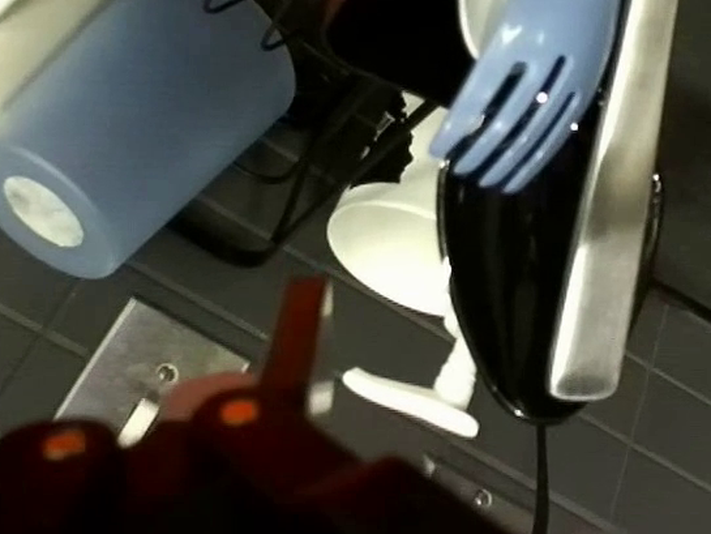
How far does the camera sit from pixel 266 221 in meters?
0.484

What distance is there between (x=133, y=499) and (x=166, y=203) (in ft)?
0.957

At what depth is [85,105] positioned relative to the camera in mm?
374

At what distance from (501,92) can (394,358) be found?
0.317 m

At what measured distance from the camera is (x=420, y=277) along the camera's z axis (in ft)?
1.476

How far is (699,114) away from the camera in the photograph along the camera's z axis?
1.410ft

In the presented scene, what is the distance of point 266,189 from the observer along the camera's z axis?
19.15 inches

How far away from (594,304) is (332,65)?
0.841ft

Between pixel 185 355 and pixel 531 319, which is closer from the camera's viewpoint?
pixel 531 319

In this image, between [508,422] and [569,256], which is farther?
[508,422]

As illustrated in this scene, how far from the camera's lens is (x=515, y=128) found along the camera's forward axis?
0.188 m

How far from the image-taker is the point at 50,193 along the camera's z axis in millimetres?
365

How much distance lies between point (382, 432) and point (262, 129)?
0.159m

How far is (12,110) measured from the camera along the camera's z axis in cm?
37.3

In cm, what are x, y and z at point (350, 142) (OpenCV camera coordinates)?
(-0.2, -6.0, 46.1)

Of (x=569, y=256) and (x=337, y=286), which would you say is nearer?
(x=569, y=256)

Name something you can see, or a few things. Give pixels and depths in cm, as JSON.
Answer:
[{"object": "silver utensil handle", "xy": [626, 200], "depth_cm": 19.7}, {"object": "blue fork", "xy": [543, 56], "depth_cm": 17.9}]

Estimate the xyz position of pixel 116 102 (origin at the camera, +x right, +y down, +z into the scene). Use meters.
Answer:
(-0.093, -0.065, 0.378)
